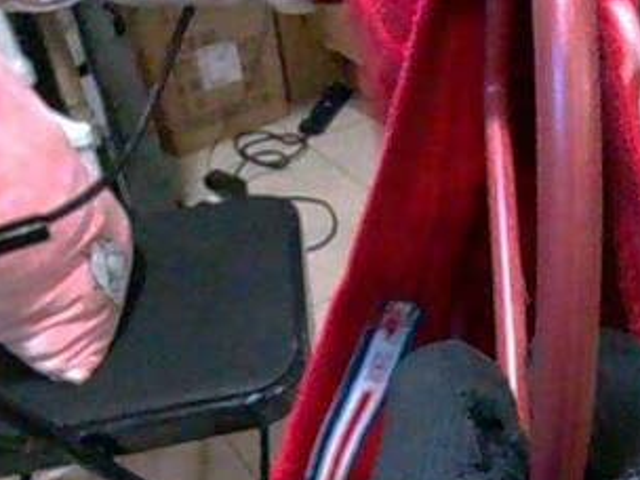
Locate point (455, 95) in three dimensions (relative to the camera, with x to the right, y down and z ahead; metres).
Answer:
(0.024, -0.025, 0.147)

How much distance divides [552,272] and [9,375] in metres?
0.93

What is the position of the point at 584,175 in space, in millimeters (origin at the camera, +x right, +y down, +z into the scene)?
(21, -5, 64)

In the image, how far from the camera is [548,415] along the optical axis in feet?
0.21

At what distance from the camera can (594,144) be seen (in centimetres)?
6.6

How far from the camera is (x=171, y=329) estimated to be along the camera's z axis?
94.4 centimetres

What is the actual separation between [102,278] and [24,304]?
8.0 cm

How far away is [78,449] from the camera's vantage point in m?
0.83

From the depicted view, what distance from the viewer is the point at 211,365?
893mm

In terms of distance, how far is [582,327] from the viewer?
62 mm

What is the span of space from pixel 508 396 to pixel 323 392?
0.307ft

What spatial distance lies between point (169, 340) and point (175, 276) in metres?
0.11

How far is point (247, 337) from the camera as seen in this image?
0.92 metres

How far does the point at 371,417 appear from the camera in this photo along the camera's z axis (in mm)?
160

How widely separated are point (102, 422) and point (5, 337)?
5.04 inches

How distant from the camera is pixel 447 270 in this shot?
0.526 feet

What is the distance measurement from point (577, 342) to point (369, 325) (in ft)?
0.33

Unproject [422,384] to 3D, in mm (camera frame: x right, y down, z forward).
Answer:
(10, 14, 78)
